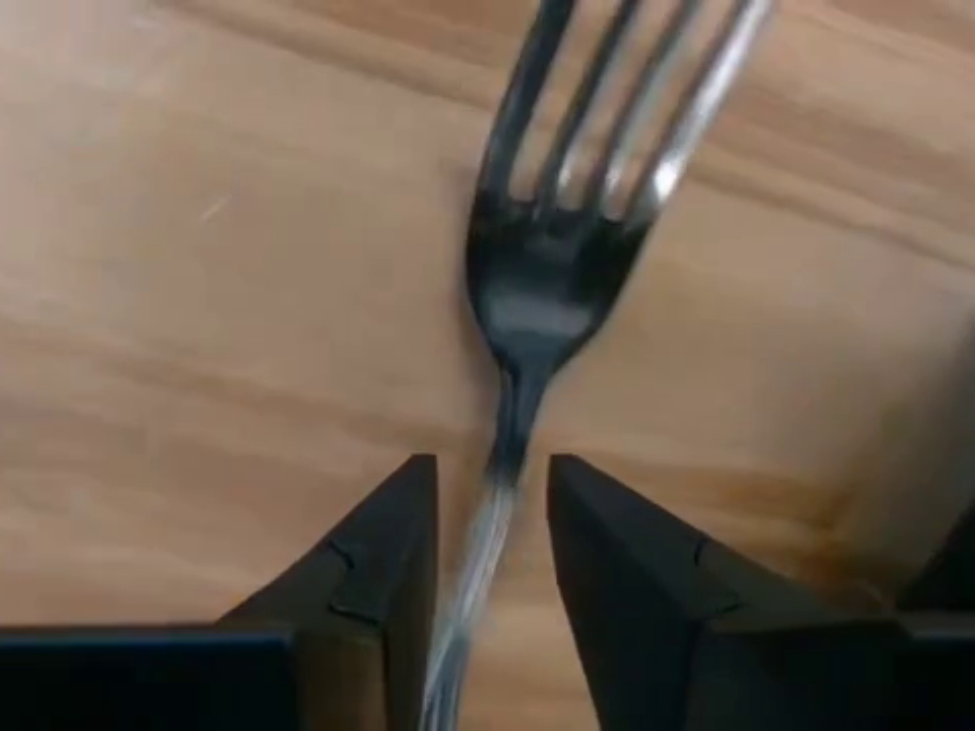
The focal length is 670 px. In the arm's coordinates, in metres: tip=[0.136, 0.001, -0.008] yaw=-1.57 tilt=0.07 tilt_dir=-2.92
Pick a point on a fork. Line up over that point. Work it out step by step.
Fork: at (533, 305)
Where the gripper would land: (494, 460)
Offset right in the image ≈ 0.005 m
Offset up in the image ≈ 0.027 m
Image right, in the arm's axes = (cos(yaw), sin(yaw)) = (cos(-1.57), sin(-1.57)) = (0.001, -1.000)
Image up, in the arm's axes = (-sin(yaw), cos(yaw)) = (1.000, 0.001)
Move = offset right · image right + offset up · image up = 0.005 · (0.001, -1.000) + 0.027 · (1.000, 0.001) = (0.027, -0.005) m
Target = tip + move = (0.136, 0.001) + (0.027, -0.005) = (0.163, -0.004) m
Length of the move = √(0.027² + (-0.005)²) = 0.027 m
Already lined up (within 0.02 m)? 0.027 ≥ 0.02, so no
